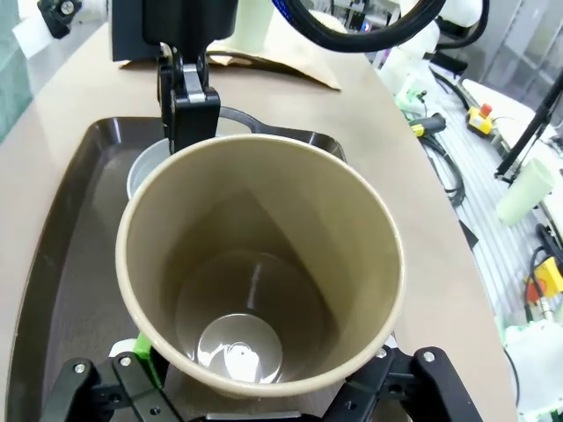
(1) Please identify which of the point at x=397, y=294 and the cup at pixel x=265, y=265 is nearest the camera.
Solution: The point at x=397, y=294.
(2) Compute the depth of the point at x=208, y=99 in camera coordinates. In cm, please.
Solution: Around 18.7 centimetres.
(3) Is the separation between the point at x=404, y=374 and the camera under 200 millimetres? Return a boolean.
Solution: True
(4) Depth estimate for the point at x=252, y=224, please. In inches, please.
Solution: Around 6.2 inches.
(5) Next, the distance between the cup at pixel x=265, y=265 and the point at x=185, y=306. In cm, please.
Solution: Around 4.9 centimetres.
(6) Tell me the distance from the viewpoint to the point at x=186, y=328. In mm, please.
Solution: Around 164 millimetres.
